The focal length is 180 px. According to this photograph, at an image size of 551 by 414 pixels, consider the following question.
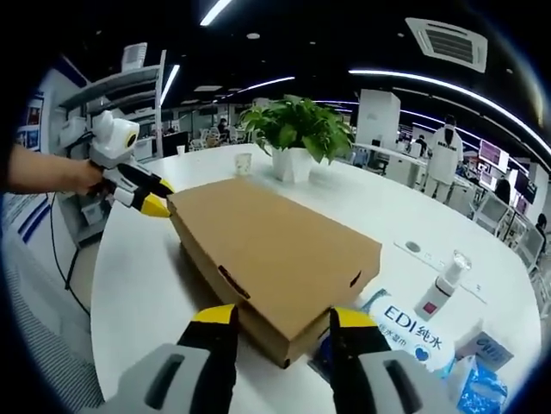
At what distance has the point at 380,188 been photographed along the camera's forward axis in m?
0.679

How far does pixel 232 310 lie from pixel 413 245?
0.411 meters

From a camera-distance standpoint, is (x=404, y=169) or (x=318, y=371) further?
(x=404, y=169)

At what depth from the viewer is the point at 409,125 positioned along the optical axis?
441.4 centimetres

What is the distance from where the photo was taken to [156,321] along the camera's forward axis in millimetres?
168

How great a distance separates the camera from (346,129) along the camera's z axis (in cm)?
52.7

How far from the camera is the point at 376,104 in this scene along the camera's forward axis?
3954 mm

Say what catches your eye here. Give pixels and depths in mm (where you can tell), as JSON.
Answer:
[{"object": "potted plant", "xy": [297, 129], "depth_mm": 497}, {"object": "small paper cup", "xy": [244, 162], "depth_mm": 656}, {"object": "box", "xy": [267, 246], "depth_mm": 153}, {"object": "blue-and-white water pack", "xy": [409, 332]}, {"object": "spray bottle", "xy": [443, 280]}]

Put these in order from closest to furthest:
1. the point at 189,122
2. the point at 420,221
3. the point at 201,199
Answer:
the point at 201,199 → the point at 420,221 → the point at 189,122

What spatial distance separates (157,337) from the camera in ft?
0.486

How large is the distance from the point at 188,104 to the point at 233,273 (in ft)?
24.115

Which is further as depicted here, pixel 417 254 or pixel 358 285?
pixel 417 254

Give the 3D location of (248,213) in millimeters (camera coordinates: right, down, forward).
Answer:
(-40, -11, 203)

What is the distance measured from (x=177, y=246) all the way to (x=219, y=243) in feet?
0.683

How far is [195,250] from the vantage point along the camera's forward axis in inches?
6.47

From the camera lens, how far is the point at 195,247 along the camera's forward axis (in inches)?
6.31

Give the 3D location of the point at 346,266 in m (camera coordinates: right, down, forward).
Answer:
(0.050, 0.034, 0.136)

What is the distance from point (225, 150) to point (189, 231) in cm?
129.9
